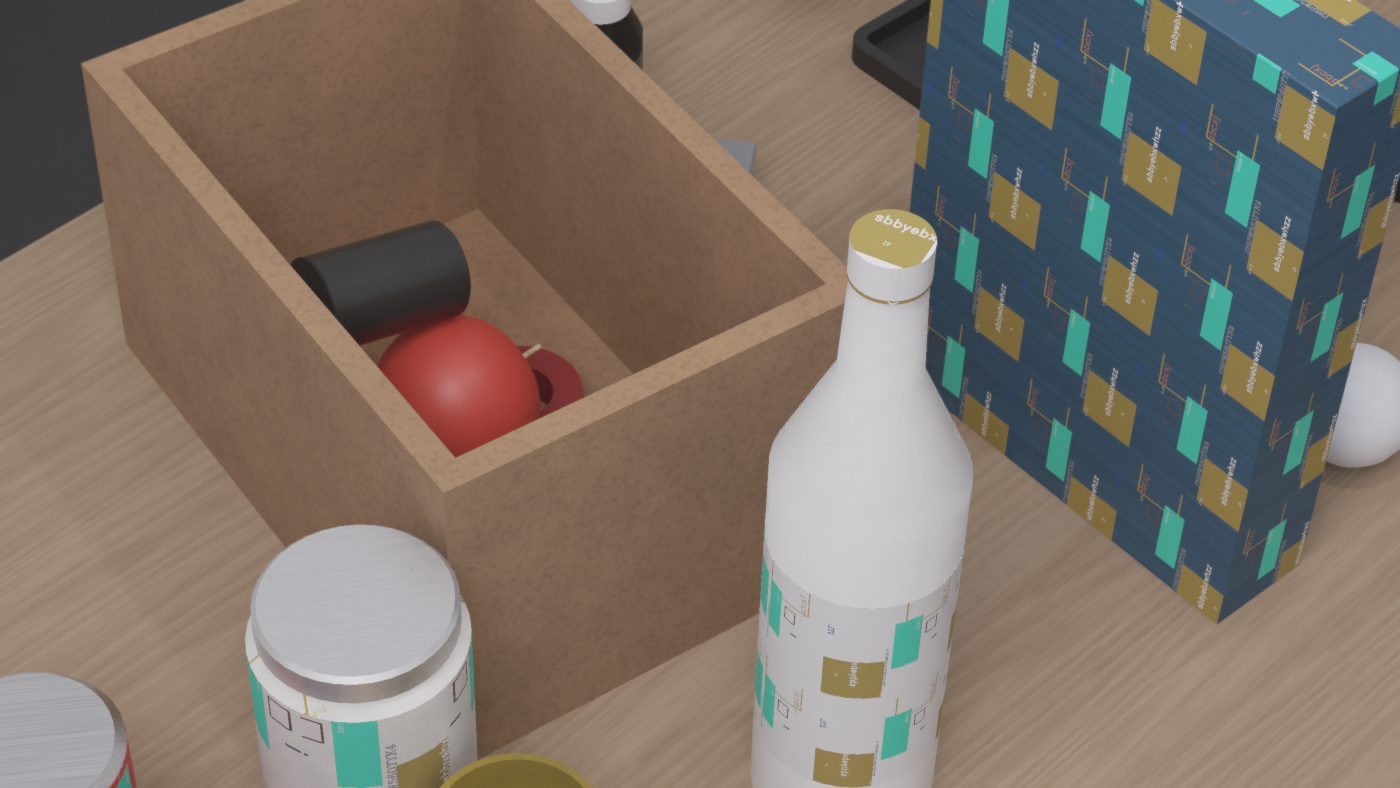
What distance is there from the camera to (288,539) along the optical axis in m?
1.299

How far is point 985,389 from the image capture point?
1.344m

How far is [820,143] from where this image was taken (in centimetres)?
150.7

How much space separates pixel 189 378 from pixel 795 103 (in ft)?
1.222

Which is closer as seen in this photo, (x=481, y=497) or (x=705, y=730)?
(x=481, y=497)

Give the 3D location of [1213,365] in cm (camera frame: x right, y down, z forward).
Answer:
(21.0, -1.2, 120.6)

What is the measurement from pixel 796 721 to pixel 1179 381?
222mm

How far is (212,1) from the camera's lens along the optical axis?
305.7cm

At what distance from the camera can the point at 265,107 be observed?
1.334m

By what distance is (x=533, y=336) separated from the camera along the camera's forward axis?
55.12 inches

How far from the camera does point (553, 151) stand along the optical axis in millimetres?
1359

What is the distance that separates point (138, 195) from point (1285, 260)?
0.491m

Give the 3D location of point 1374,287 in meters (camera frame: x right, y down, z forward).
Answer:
(0.329, -0.052, 1.443)

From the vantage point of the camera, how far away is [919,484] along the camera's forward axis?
1065mm

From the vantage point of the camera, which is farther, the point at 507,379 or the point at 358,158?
the point at 358,158

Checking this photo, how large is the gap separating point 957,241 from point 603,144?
163 mm

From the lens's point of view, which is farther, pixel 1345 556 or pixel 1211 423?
pixel 1345 556
